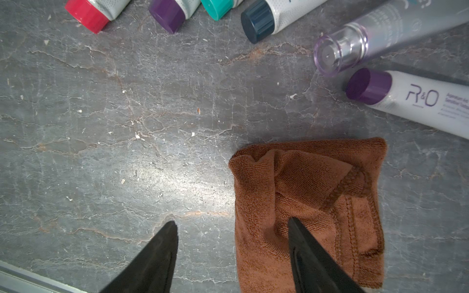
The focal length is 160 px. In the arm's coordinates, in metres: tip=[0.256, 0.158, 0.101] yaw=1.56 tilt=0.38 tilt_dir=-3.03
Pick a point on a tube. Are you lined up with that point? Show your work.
Tube: at (403, 92)
Spot straight below the gripper: (235, 199)
Error right in the image ~ 0.140 m
Error up in the image ~ 0.088 m
Image right, in the arm's axes = (cos(yaw), sin(yaw)) = (cos(1.56), sin(1.56)) = (0.011, 1.000)
Image up, in the arm's axes = (-sin(yaw), cos(yaw)) = (-1.000, 0.011)
Move = error right * image right + error up * image up = 0.140 * (0.011, 1.000) + 0.088 * (-1.000, 0.011) = (-0.086, 0.141) m
Goal = tip + move = (0.256, 0.158) + (-0.086, 0.141) = (0.170, 0.299) m
Length of the move = sqrt((-0.086)**2 + 0.141**2) = 0.165 m
Lined up (within 0.02 m)? 0.165 >= 0.02, so no
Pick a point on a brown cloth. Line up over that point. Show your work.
Brown cloth: at (311, 181)
Spot straight below the gripper: (235, 199)
Error right in the image ~ 0.065 m
Error up in the image ~ 0.018 m
Image right, in the arm's axes = (cos(yaw), sin(yaw)) = (cos(1.56), sin(1.56)) = (0.011, 1.000)
Image up, in the arm's axes = (-sin(yaw), cos(yaw)) = (-1.000, 0.011)
Move = error right * image right + error up * image up = 0.065 * (0.011, 1.000) + 0.018 * (-1.000, 0.011) = (-0.017, 0.065) m
Goal = tip + move = (0.256, 0.158) + (-0.017, 0.065) = (0.239, 0.223) m
Length of the move = sqrt((-0.017)**2 + 0.065**2) = 0.067 m
Already lined up (within 0.02 m)? 0.067 >= 0.02, so no
